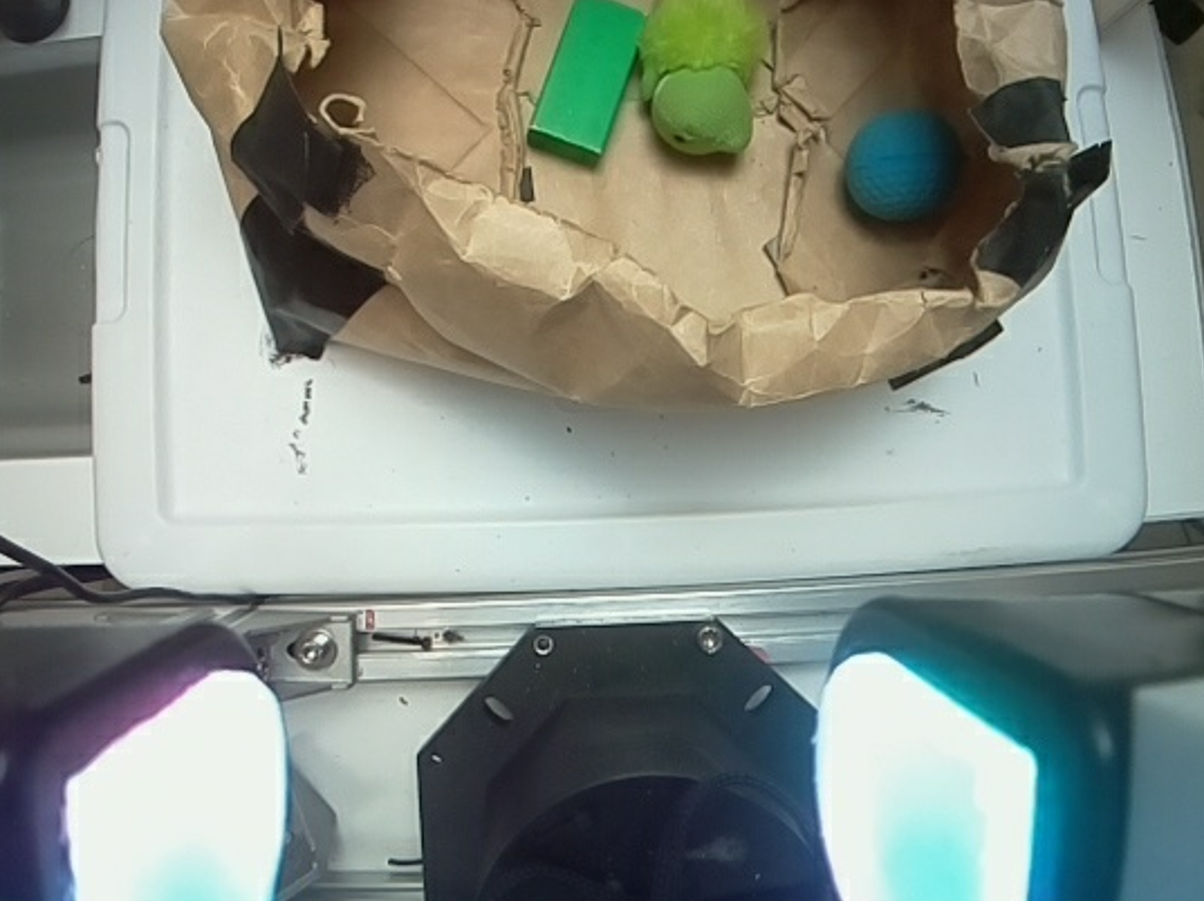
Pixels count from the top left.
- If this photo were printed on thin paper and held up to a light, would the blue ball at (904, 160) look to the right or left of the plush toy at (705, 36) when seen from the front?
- right
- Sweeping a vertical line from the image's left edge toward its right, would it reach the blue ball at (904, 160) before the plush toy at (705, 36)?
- no
